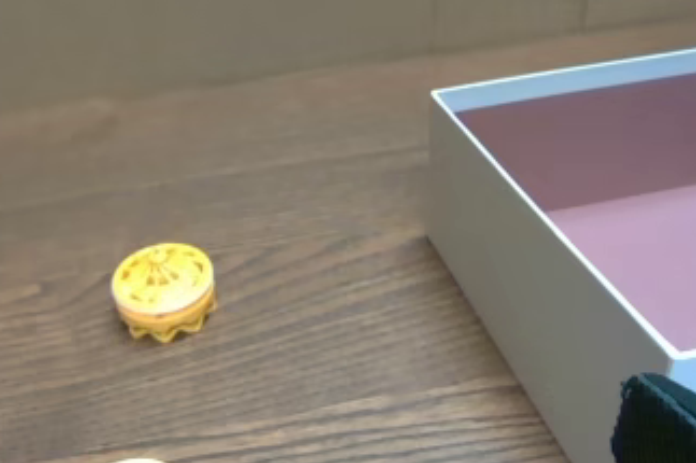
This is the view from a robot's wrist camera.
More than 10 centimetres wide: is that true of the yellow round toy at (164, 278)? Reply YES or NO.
NO

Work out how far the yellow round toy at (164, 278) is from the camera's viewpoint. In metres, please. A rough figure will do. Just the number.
0.35

